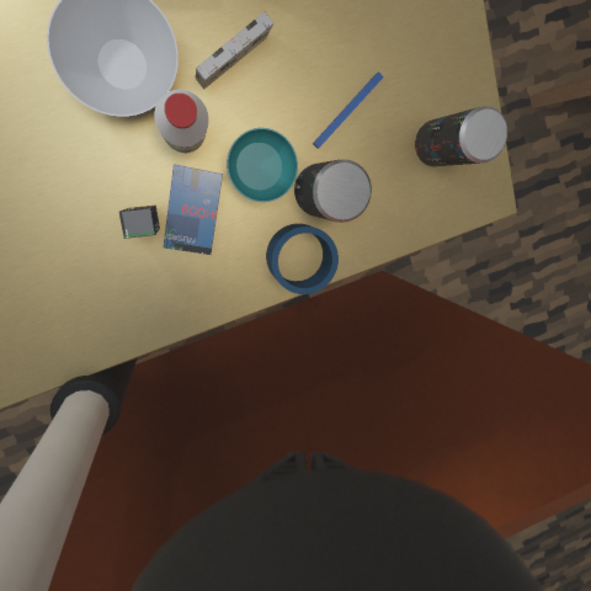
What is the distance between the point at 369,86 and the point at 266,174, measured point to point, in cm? 18 centimeters
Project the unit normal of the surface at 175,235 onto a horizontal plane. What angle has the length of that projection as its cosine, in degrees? 90°
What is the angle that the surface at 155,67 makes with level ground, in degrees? 54°
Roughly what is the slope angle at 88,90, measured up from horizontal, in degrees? 58°
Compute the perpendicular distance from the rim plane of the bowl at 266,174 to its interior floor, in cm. 3 centimeters
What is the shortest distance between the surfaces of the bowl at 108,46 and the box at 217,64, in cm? 2 centimeters
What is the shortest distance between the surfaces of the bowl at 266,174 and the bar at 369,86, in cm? 4 centimeters
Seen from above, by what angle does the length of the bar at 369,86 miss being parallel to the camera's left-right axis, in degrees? 46°
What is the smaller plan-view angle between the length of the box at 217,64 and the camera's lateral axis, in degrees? 38°
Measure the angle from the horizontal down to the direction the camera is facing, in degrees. 71°
